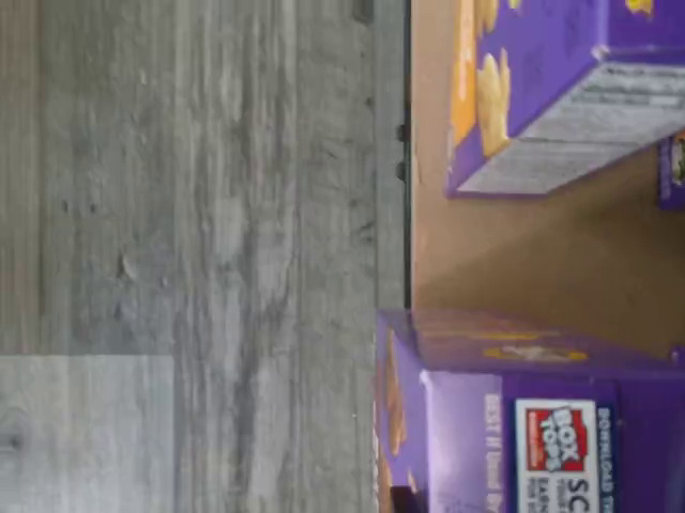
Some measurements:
**Can you measure the point at x=165, y=252 to the point at x=261, y=126 (mm)? Just the number.**
97

**depth of the point at x=250, y=304
Give it in mm. Just the number.**
393

**Q: distance between the point at x=250, y=304 and the point at x=260, y=123 (mm)? Just the number.**
111

**Find the depth of the point at x=261, y=126. Give it in mm. Just the number.**
395

**Guess how far the point at x=25, y=464 is from the lens. Give it in mm. Just the number.**
390

